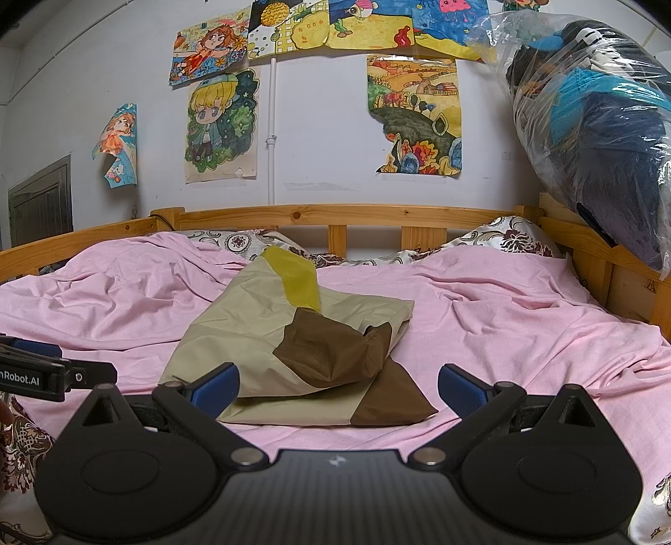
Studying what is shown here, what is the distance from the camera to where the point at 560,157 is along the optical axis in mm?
394

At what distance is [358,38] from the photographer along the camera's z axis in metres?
0.65

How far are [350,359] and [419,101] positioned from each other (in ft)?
2.46

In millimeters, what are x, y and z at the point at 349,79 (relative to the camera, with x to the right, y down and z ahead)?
(28, -579, 709)

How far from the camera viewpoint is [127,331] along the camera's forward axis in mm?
409

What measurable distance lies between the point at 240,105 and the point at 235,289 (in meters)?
0.66

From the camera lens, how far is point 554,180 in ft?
1.47

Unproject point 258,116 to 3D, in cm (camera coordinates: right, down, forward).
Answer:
(-23.3, -50.2, 76.9)

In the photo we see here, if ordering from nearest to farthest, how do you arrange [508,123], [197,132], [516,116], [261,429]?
[261,429] → [516,116] → [508,123] → [197,132]

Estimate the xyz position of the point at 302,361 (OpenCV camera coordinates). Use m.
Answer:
(-0.033, 0.063, 0.274)

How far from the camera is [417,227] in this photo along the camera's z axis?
74.0cm

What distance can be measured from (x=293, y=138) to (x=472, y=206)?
524 millimetres

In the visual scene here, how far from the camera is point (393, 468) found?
0.171 feet

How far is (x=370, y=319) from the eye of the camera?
1.245 feet

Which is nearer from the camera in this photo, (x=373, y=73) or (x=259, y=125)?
(x=373, y=73)

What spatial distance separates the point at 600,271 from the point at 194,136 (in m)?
1.09

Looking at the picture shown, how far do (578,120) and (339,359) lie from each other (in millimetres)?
489

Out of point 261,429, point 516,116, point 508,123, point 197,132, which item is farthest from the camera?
point 197,132

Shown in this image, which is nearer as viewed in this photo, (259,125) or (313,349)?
(313,349)

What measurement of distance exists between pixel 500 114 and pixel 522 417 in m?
0.89

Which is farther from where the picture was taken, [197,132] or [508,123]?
[197,132]

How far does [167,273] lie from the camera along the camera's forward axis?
0.52m

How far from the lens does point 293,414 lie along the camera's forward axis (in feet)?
0.94
